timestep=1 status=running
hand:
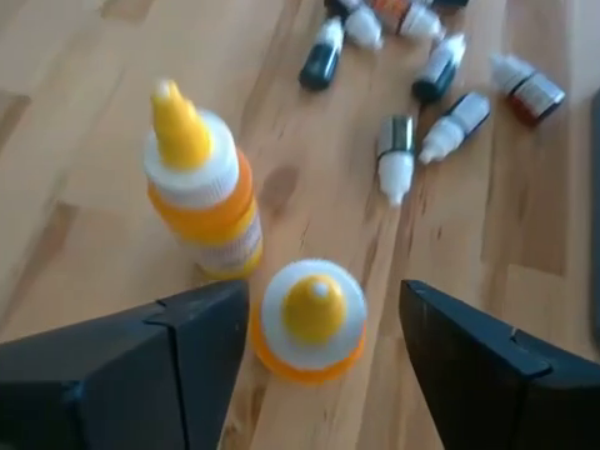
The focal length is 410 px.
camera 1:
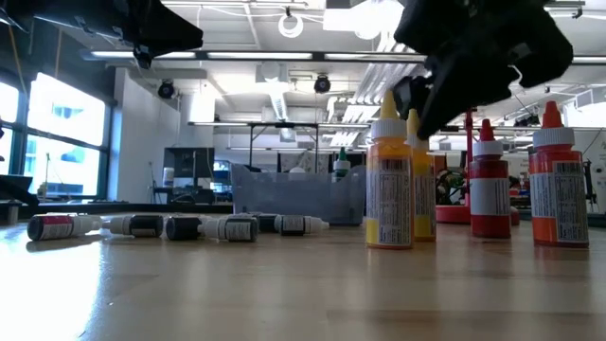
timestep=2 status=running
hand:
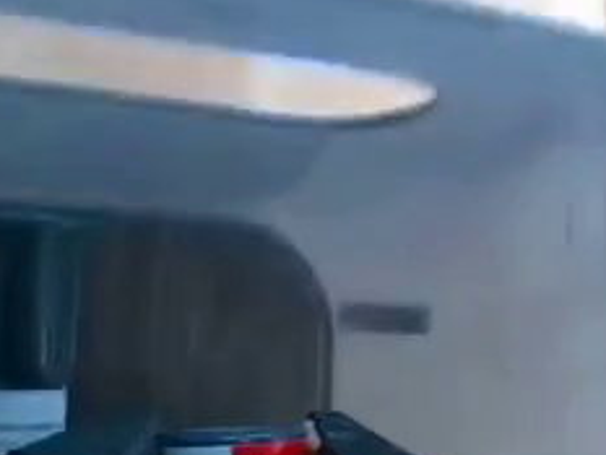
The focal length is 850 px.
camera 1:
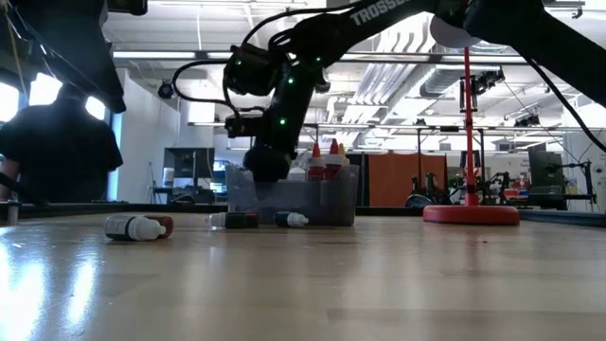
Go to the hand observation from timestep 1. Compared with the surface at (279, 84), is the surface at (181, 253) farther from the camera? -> no
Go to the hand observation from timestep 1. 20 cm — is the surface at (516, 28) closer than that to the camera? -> no
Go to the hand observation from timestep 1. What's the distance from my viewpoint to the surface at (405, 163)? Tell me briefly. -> Close to 20.6 cm.
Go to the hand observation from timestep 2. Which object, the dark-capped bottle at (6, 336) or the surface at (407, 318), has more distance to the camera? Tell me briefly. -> Farther: the surface at (407, 318)
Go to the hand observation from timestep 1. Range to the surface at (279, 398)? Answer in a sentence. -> Its depth is about 18.1 cm.
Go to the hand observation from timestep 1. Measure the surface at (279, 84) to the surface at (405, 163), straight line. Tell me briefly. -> Close to 9.1 cm.
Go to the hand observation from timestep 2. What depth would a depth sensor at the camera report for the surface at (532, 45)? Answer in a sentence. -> Its depth is about 18.5 cm.
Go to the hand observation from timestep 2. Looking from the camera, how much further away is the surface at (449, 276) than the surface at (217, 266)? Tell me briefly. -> 2.7 cm, approximately.
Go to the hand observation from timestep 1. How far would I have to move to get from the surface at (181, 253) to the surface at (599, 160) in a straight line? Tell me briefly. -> Somewhere around 23.2 cm.
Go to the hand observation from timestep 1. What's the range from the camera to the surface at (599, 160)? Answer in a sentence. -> It's roughly 22.6 cm from the lens.
